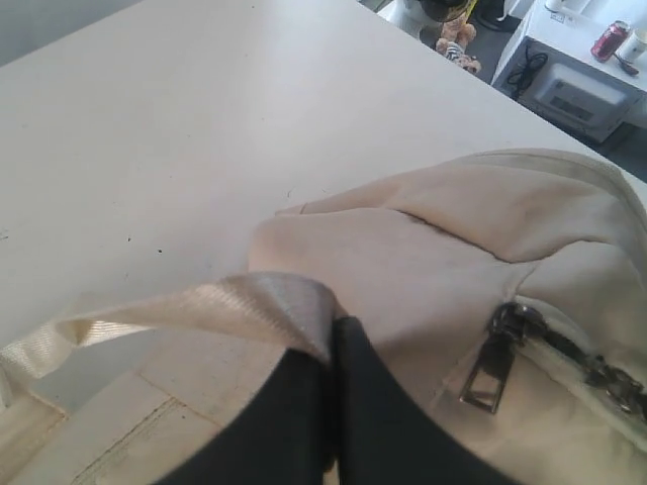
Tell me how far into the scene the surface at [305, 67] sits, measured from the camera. 49.8 cm.
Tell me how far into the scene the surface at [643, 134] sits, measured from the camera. 129.7 cm.
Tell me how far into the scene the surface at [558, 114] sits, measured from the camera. 135.6 cm.
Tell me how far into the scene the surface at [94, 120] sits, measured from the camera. 42.4 cm.
